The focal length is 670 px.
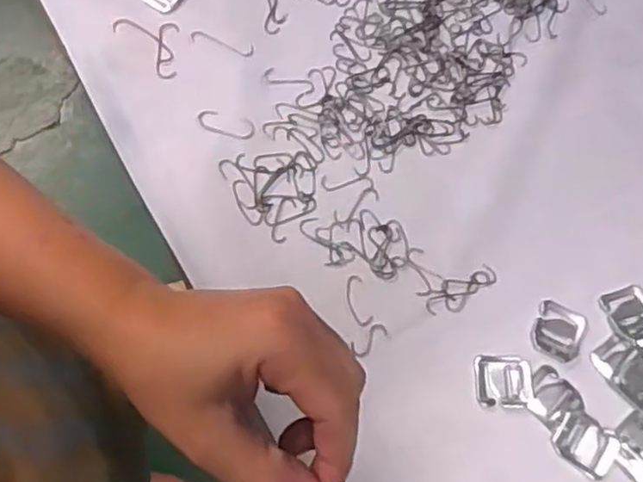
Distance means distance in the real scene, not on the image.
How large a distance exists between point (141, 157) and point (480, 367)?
0.271 metres

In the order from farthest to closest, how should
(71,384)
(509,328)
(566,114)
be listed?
(566,114), (509,328), (71,384)

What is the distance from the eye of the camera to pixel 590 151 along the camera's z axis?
50.0 centimetres

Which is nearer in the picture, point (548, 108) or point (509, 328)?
point (509, 328)

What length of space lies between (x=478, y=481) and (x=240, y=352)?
0.761 feet

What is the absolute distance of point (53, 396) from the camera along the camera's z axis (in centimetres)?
38.8

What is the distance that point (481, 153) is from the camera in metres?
0.493

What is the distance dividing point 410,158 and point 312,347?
0.245m

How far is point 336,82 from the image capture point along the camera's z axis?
1.634 feet

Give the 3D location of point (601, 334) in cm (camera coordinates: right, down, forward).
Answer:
(18.2, 5.8, 46.2)

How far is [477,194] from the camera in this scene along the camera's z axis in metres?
0.486

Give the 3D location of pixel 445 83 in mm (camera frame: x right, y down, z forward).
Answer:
(94, -122, 505)

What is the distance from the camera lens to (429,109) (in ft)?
1.636

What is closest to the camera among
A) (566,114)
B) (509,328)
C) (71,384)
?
(71,384)

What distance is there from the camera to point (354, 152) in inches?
19.13

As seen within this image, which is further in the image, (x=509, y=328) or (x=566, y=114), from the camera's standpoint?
(x=566, y=114)

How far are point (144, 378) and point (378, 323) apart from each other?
0.666ft

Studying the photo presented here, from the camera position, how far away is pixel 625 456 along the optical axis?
44.2 cm

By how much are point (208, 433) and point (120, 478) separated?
19.3 cm

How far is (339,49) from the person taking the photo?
19.89 inches

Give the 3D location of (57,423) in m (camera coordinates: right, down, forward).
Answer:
(-0.143, 0.095, 0.376)

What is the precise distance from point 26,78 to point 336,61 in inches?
42.74
